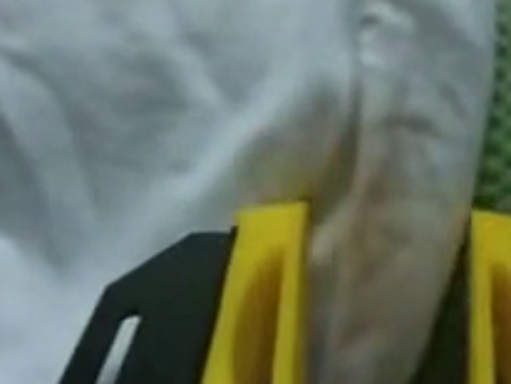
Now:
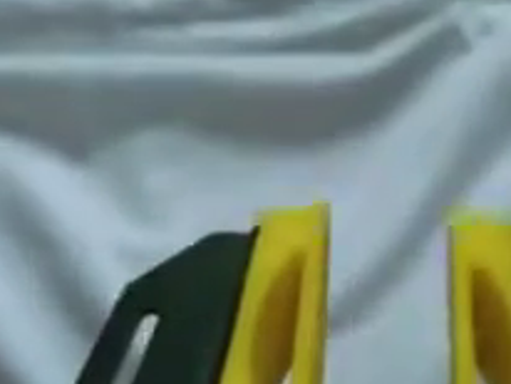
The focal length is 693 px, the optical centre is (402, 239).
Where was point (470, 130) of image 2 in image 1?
out of view
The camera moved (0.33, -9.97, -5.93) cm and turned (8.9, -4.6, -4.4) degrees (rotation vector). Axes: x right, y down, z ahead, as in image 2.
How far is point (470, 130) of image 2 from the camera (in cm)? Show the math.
In image 1: out of view, so can't triangulate
Depth by eye ≈ 28.7 cm
